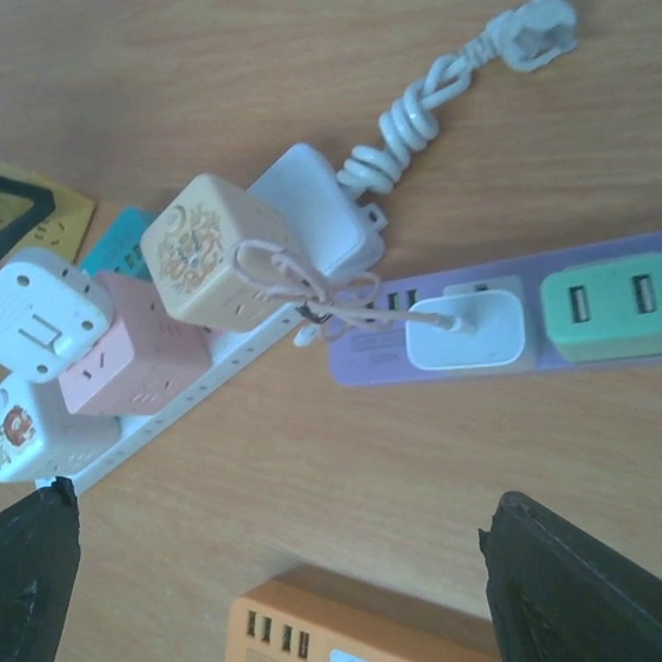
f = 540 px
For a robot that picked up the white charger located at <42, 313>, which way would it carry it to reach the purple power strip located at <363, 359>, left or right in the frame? right
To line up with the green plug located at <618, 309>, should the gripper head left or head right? right
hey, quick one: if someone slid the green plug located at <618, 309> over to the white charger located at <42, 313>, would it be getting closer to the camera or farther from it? farther
